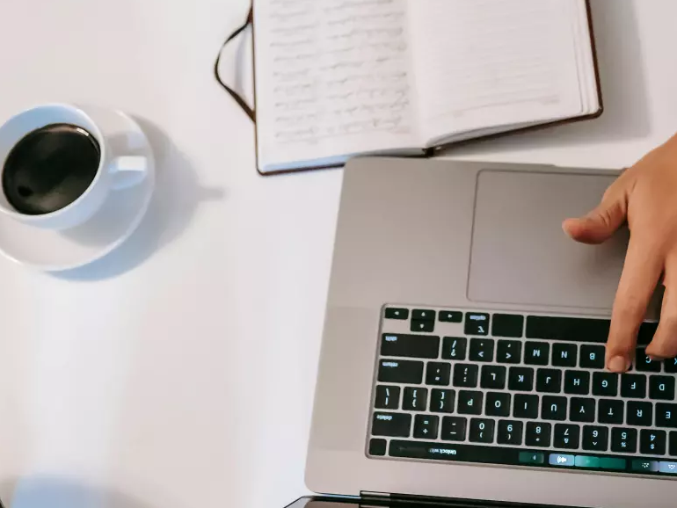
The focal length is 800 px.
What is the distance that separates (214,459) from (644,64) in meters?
0.48

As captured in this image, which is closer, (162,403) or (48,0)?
(162,403)

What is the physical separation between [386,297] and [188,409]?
18cm

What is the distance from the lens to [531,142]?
2.16ft

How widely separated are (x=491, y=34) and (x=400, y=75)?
0.08 metres

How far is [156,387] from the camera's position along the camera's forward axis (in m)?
0.66

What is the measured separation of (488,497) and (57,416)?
1.16ft

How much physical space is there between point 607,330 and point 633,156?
0.16m

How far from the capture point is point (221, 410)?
0.65 metres

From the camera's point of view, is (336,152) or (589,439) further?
(336,152)

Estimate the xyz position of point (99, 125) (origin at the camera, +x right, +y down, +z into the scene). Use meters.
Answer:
(-0.21, -0.11, 0.72)

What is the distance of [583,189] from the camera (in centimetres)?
62

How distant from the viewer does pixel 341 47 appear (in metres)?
0.70

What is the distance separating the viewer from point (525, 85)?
2.10 feet

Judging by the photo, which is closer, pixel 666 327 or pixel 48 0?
pixel 666 327

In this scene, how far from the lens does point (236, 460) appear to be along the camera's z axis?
635mm

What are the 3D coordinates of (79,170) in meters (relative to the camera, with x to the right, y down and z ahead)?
(-0.21, -0.07, 0.67)

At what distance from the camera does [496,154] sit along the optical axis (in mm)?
661

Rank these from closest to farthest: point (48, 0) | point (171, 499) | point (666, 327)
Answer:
point (666, 327) < point (171, 499) < point (48, 0)

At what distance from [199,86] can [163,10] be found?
0.09 metres

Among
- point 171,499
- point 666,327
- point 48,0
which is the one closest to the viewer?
point 666,327

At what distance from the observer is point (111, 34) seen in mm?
769

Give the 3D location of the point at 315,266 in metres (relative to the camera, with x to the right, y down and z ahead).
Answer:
(-0.02, 0.01, 0.66)
